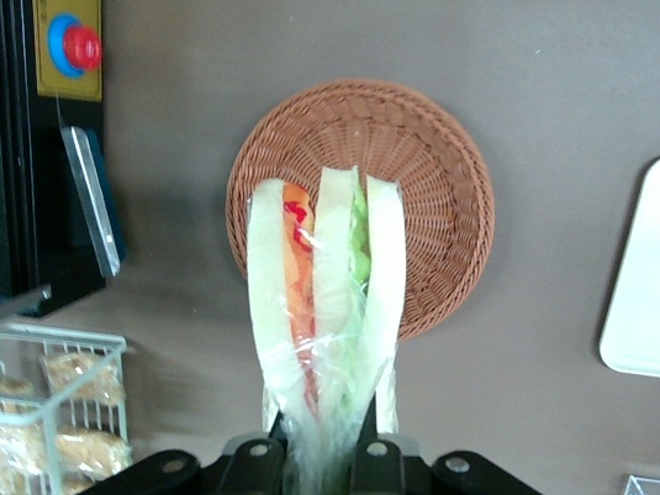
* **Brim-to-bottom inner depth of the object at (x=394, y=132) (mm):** 43
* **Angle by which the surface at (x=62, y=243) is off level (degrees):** 87
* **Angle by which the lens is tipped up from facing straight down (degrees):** 19
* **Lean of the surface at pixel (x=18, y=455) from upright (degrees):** 81
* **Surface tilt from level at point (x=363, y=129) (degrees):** 1
